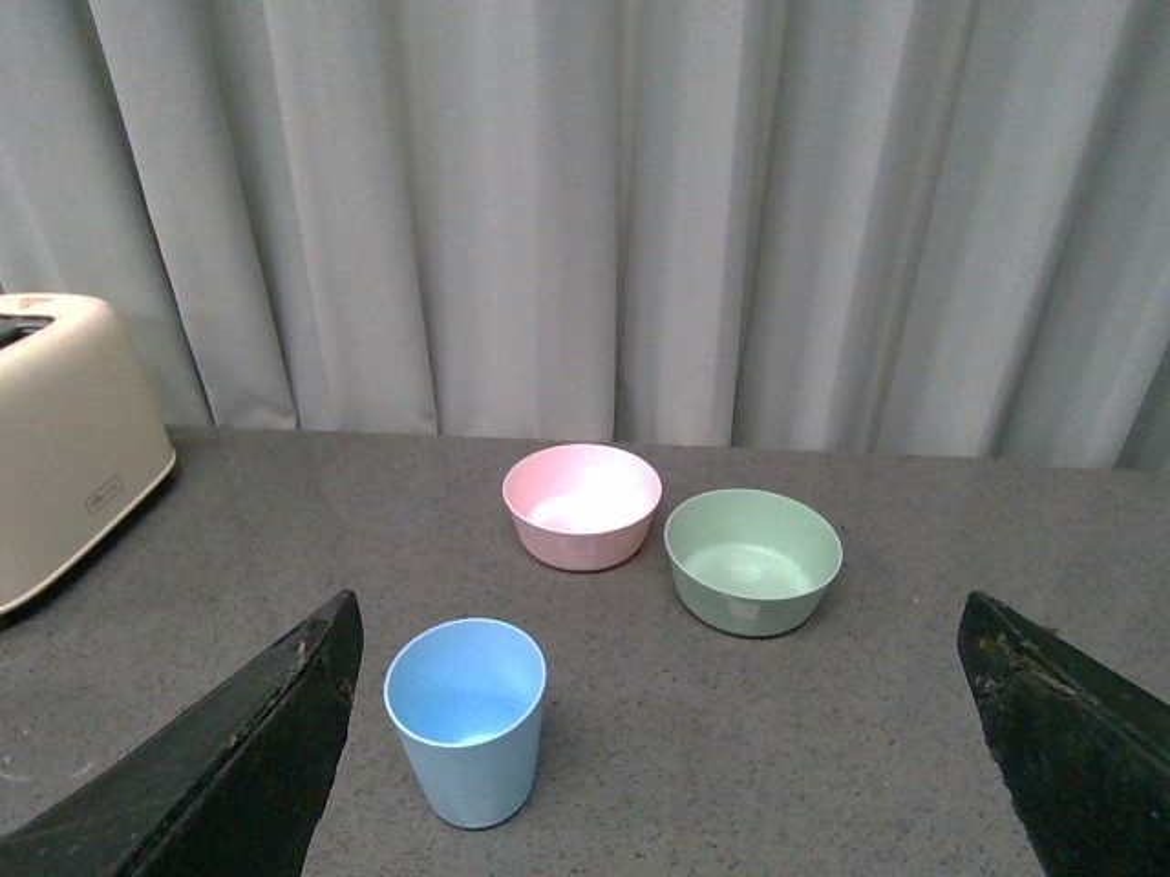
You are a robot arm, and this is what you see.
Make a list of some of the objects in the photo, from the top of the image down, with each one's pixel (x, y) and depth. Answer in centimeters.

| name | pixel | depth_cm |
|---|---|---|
| gray curtain | [834, 225] | 60.8 |
| cream toaster | [85, 439] | 53.3 |
| pink bowl | [573, 507] | 60.1 |
| green bowl | [754, 563] | 53.6 |
| blue cup | [463, 698] | 39.8 |

